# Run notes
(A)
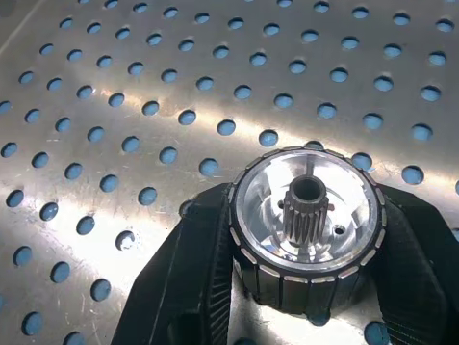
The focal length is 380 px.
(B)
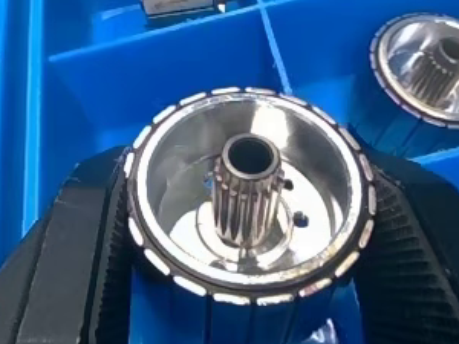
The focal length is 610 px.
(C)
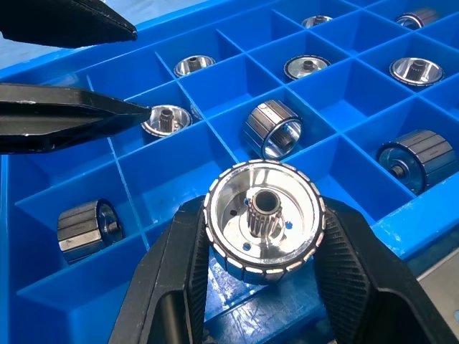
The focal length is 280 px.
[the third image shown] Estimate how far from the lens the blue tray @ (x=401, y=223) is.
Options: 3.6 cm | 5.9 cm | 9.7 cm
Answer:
9.7 cm
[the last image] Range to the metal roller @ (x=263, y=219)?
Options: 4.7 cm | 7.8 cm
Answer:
7.8 cm
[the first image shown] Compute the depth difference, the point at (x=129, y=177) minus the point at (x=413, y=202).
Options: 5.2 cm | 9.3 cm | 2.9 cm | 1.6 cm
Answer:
5.2 cm
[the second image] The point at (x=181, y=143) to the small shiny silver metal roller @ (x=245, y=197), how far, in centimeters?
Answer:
1.6 cm
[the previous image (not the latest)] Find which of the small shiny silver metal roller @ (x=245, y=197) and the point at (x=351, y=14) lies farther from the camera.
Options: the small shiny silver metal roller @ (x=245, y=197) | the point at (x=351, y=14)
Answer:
the point at (x=351, y=14)
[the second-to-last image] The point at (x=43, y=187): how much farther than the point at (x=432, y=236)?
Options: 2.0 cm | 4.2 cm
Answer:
4.2 cm
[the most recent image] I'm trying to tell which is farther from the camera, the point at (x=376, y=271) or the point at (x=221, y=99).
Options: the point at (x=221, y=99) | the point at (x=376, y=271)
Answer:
the point at (x=221, y=99)
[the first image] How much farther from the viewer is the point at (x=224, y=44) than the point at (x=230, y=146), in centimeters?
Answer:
2.1 cm
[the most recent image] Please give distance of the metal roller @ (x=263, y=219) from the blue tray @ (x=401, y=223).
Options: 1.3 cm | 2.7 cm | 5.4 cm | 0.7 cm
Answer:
5.4 cm
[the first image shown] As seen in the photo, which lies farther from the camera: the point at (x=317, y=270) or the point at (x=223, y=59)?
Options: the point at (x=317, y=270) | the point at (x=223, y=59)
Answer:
the point at (x=223, y=59)
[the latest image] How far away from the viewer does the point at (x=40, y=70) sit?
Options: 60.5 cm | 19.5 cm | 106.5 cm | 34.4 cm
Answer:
19.5 cm
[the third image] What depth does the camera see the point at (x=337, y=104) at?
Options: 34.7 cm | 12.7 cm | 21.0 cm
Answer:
21.0 cm
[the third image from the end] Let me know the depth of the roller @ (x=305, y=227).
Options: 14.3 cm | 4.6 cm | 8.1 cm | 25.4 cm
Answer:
8.1 cm
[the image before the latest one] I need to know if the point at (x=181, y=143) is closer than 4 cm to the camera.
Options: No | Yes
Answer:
No
